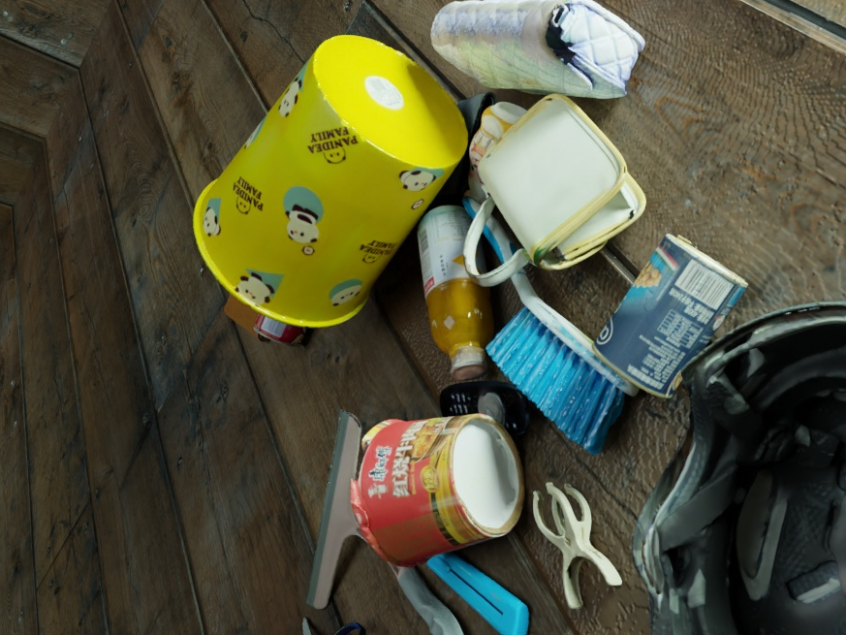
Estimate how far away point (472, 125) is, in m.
1.00
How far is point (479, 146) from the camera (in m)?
0.91
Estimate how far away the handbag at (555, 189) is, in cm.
84.4
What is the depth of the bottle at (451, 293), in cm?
91.8
